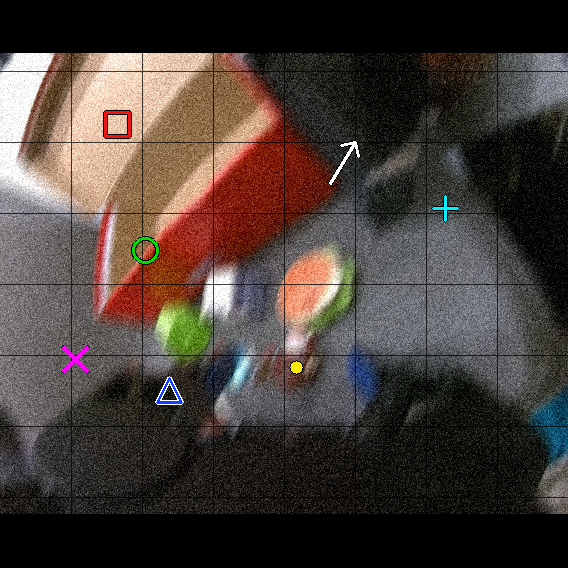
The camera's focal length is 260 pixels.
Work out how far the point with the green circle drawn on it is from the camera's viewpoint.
39.2 cm
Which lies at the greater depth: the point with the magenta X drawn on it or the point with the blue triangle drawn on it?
the point with the magenta X drawn on it
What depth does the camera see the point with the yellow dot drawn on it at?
18.1 cm
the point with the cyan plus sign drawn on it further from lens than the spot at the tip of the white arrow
no
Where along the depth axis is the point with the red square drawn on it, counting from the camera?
26.3 cm
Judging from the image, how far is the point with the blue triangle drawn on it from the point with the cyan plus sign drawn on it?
21.0 cm
